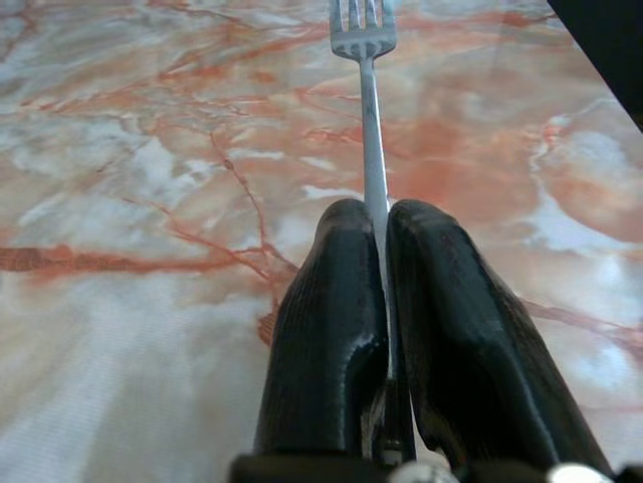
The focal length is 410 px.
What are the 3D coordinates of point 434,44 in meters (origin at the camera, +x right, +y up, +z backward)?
(0.105, 0.176, -0.378)

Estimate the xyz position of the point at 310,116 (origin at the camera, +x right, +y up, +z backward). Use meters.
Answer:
(-0.007, 0.083, -0.284)

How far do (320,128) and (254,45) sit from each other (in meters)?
0.188

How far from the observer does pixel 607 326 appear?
150 mm

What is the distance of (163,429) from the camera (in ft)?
0.431

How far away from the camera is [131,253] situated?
19.3cm

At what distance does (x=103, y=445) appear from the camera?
0.128 metres

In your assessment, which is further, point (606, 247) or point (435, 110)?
point (435, 110)

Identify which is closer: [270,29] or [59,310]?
[59,310]

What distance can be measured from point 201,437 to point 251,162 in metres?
0.158

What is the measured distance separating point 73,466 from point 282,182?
154mm

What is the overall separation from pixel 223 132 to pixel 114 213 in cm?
9.3

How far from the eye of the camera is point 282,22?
45.4cm

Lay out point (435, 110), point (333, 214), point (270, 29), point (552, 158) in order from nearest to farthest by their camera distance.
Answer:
1. point (333, 214)
2. point (552, 158)
3. point (435, 110)
4. point (270, 29)

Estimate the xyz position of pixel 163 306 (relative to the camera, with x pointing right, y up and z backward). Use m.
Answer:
(-0.066, -0.029, -0.169)

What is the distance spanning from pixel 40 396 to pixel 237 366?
6.8cm

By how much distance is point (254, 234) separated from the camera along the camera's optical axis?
0.198 metres

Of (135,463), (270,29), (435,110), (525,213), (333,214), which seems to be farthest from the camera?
(270,29)

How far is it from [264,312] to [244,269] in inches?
1.04

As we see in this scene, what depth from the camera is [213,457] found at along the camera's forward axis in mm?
124

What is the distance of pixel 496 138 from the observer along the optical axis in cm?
24.9

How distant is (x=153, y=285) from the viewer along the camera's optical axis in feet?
0.582

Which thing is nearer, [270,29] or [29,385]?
[29,385]
